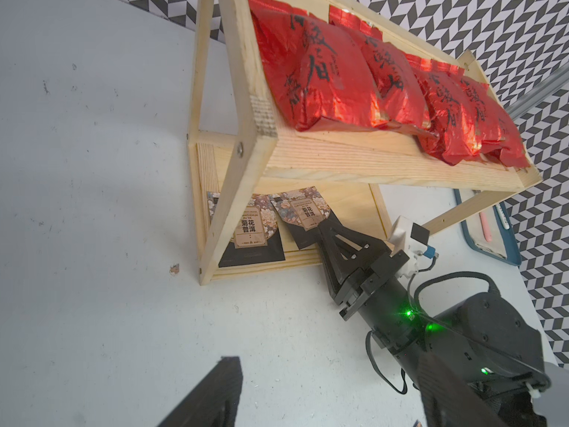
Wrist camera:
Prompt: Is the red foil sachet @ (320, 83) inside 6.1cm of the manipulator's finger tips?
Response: No.

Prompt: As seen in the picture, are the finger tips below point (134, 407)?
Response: No.

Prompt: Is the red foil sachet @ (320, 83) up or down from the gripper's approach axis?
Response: Up.

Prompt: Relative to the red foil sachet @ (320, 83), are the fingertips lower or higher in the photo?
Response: Lower.

